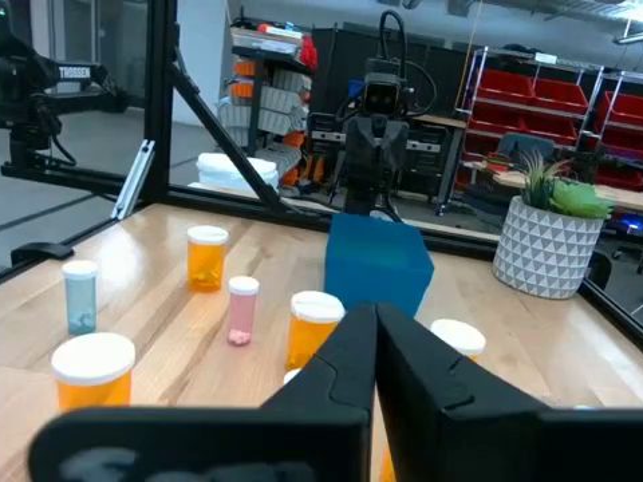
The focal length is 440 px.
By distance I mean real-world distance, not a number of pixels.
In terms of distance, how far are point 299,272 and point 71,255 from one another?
0.28m

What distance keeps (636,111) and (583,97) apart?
447 mm

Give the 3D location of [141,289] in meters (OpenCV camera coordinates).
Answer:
(-0.196, 0.053, 0.473)

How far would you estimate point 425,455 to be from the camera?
2.54 inches

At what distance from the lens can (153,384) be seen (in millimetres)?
337

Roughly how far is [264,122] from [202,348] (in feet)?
8.52

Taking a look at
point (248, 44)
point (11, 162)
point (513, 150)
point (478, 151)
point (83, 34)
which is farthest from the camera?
point (83, 34)

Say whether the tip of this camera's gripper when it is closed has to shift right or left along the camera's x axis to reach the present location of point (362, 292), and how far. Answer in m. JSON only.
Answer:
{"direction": "right", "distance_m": 0.034}

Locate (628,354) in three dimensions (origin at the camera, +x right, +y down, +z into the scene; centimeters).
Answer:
(36.5, 13.4, 50.2)

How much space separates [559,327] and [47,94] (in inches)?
34.27

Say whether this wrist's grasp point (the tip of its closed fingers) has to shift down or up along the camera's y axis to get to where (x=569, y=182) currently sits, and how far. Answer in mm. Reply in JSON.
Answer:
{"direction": "up", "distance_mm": 104}

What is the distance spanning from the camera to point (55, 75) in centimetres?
74.6

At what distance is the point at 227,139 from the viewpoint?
730 mm

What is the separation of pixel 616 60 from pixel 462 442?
17.514 ft

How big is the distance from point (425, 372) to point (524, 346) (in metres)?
0.48

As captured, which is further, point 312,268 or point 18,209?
point 18,209

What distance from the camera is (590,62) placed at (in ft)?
13.75

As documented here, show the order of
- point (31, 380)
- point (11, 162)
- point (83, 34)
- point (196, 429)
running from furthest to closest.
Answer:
point (83, 34) → point (11, 162) → point (31, 380) → point (196, 429)

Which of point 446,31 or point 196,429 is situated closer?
point 196,429

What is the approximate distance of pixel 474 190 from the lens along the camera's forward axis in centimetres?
310.9

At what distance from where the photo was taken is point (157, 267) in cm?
53.3

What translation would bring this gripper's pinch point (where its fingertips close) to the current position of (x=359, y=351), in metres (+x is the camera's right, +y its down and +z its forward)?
(-0.006, 0.000, -0.033)

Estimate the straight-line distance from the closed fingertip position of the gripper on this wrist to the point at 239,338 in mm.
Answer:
317

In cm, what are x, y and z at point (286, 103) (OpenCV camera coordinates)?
(-22.6, -87.8, 277.9)

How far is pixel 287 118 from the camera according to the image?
280.2 centimetres

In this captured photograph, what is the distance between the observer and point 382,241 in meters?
0.64

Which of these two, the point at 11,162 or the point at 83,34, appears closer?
the point at 11,162
